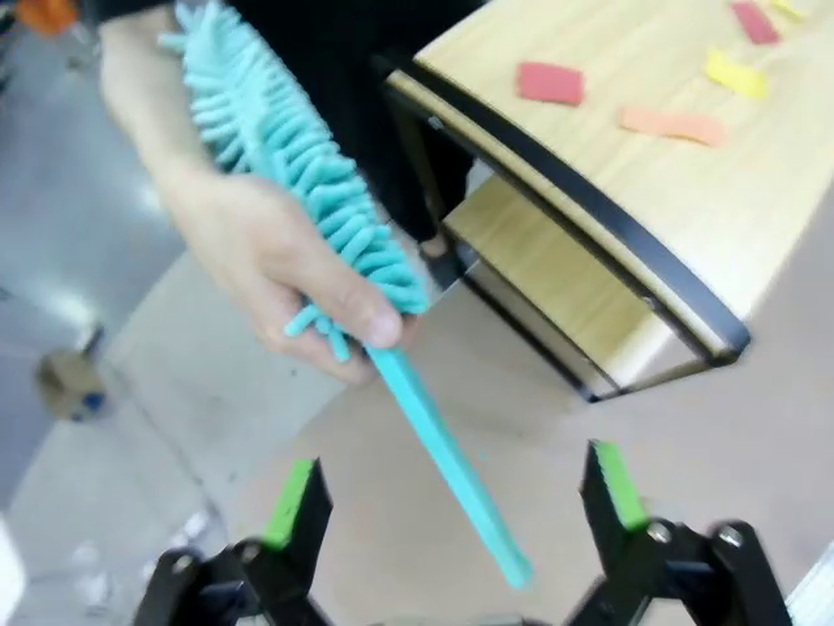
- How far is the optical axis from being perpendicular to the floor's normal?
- Roughly 72 deg.
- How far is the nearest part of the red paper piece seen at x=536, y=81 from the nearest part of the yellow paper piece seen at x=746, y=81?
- Roughly 6.9 cm.
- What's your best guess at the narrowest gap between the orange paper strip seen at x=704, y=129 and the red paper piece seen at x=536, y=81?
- Roughly 1.8 cm.
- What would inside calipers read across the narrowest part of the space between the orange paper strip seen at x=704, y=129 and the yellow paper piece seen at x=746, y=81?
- Roughly 2.6 cm.
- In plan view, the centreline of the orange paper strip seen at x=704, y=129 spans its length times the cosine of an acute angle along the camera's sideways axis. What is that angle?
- Roughly 5 deg.
